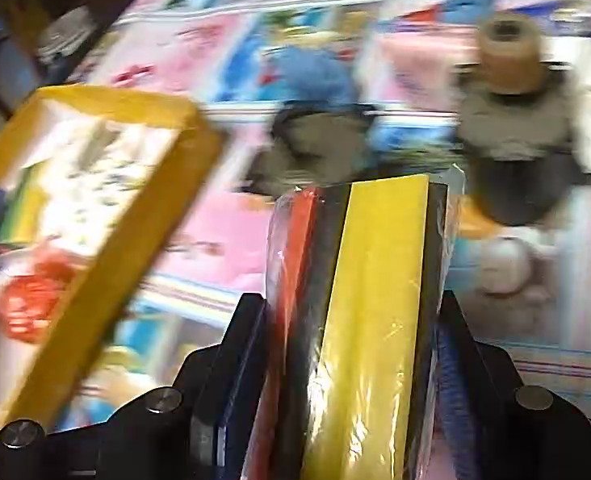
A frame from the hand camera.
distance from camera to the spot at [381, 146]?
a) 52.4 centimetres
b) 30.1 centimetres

b

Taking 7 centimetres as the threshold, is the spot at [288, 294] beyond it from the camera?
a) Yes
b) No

a

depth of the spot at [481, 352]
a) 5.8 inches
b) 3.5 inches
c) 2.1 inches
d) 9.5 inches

b

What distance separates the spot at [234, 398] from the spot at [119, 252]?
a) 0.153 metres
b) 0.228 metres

b

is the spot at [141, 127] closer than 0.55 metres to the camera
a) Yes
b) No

a

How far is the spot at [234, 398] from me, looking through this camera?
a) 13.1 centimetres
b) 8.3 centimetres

b

